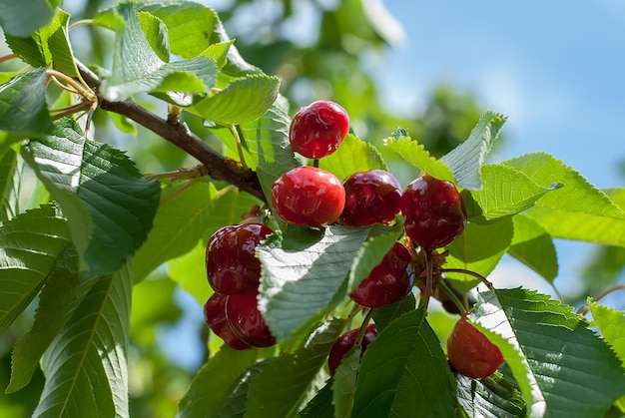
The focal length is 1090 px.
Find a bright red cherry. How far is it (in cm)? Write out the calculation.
Position in the image: (432, 211)
Opposite edges: (422, 176), (442, 245)
Size in the image = √((442 - 422)² + (245 - 176)²) = 72 px
True size ≈ 2.4 cm
Depth = focal length × true size / size in the image = 1090 × 2.4 / 72 = 36.3 cm
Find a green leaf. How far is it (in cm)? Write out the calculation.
Position in the image: (96, 195)
Opposite edges: (54, 131), (132, 254)
Size in the image = √((132 - 54)² + (254 - 131)²) = 146 px
True size ≈ 4.5 cm
Depth = focal length × true size / size in the image = 1090 × 4.5 / 146 = 33.6 cm
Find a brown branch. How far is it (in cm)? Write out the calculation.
Position in the image: (180, 140)
Opposite edges: (76, 64), (264, 196)
Size in the image = √((264 - 76)² + (196 - 64)²) = 230 px
True size ≈ 8.5 cm
Depth = focal length × true size / size in the image = 1090 × 8.5 / 230 = 40.3 cm
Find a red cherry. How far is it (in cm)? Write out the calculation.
Position in the image: (309, 197)
Opposite edges: (272, 193), (344, 201)
Size in the image = √((344 - 272)² + (201 - 193)²) = 72 px
True size ≈ 2.3 cm
Depth = focal length × true size / size in the image = 1090 × 2.3 / 72 = 34.8 cm
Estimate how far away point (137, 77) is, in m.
0.31
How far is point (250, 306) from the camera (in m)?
0.36
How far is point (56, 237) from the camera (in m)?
0.38
